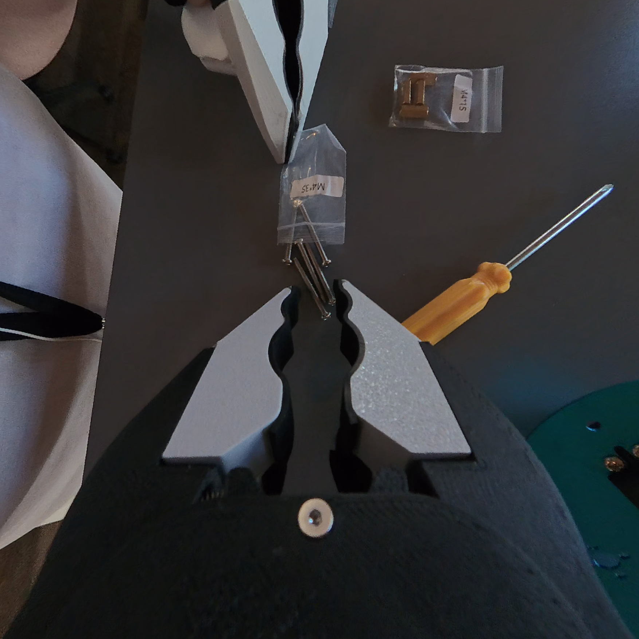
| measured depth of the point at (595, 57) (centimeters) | 16.7 |
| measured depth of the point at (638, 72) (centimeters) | 16.5 |
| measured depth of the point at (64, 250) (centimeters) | 17.9 |
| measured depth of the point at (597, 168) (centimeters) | 15.8 |
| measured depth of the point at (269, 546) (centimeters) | 4.8 |
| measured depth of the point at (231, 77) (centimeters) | 17.8 |
